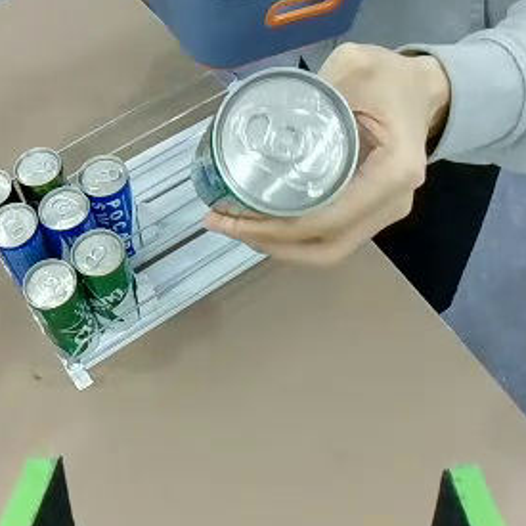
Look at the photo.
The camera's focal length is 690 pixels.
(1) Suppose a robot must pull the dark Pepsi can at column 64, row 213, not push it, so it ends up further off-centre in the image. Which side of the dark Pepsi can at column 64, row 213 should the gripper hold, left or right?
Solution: left
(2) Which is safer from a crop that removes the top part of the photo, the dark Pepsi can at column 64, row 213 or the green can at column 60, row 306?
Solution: the green can
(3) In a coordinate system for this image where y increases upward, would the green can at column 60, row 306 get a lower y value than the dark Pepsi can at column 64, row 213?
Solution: yes
